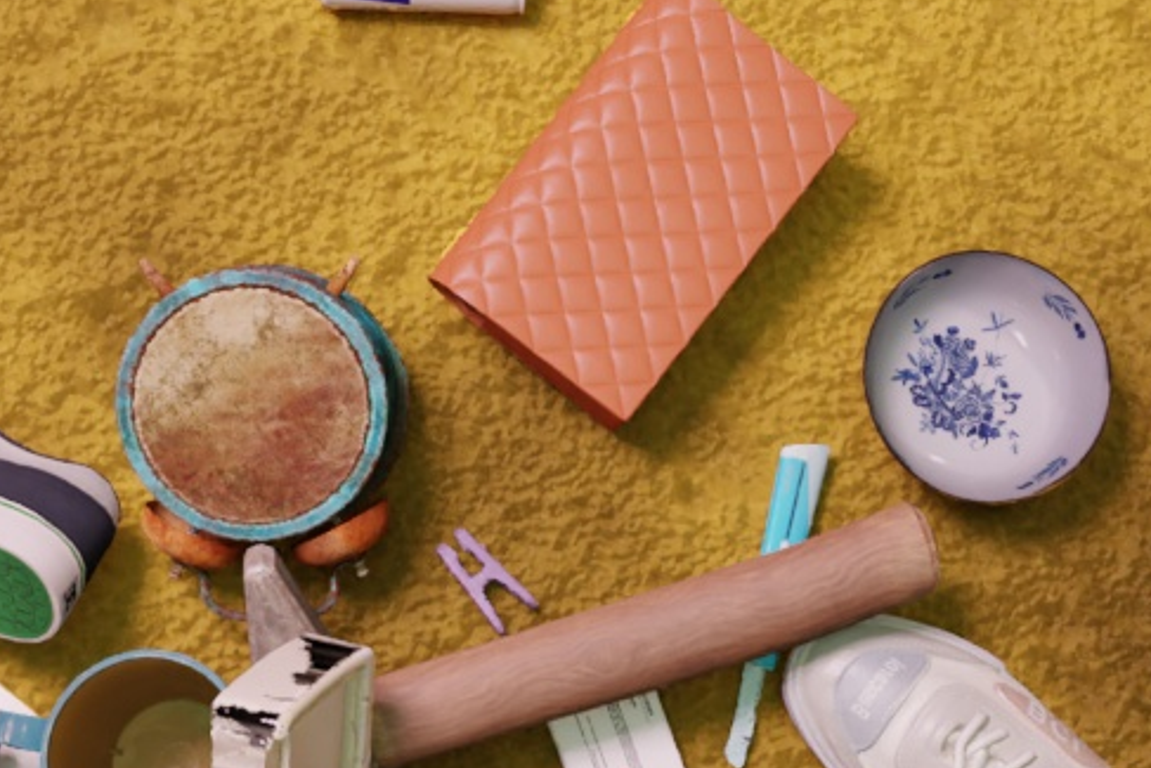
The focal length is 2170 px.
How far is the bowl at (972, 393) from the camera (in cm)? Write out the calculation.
Opposite edges: (986, 250), (986, 504)
True span ~ 11.5 cm
Span in the image = 504 - 250 = 254 px
Depth = focal length * true span / span in the image = 2170 * 11.5 / 254 = 98.2 cm
